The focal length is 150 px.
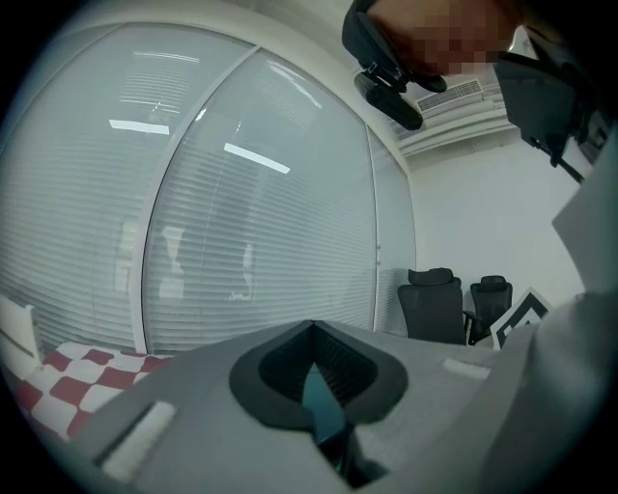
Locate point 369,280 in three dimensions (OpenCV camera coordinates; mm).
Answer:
(343, 193, 801)

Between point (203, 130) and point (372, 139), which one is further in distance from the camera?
point (372, 139)

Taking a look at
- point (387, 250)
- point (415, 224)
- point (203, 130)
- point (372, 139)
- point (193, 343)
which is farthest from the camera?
point (415, 224)

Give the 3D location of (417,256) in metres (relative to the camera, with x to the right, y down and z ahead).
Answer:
(1.295, 0.109, 1.527)

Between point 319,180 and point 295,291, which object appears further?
point 319,180

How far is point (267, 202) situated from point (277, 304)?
344 millimetres

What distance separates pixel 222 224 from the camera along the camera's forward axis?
377 mm

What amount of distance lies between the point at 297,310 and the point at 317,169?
604 mm

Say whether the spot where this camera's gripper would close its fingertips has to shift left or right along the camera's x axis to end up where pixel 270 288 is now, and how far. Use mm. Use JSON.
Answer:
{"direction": "left", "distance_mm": 134}

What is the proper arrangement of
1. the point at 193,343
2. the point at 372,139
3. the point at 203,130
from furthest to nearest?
the point at 372,139, the point at 203,130, the point at 193,343

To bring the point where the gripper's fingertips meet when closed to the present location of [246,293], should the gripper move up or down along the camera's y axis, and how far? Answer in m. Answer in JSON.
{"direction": "down", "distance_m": 0.086}

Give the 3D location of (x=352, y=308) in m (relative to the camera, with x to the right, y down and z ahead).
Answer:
(0.217, 0.312, 0.693)

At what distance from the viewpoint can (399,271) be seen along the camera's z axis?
1.100 m

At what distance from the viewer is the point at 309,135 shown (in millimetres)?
613

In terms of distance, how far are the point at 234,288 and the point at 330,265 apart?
0.389m

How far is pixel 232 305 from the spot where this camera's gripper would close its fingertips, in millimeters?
368

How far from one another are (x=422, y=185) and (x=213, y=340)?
2.557 meters

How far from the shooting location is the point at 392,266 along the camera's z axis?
1016 millimetres

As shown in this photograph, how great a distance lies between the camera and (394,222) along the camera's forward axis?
111.9 centimetres

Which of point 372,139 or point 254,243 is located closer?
point 254,243

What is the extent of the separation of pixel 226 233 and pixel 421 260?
6.333 feet

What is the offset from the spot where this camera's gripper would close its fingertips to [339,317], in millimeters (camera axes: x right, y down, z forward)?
(127, 275, 519)

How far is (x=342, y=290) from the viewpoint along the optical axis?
652 millimetres

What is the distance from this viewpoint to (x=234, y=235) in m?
0.396

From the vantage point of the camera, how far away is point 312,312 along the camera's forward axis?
54.0 centimetres

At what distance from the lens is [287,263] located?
0.495 metres

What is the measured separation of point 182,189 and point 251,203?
206 millimetres
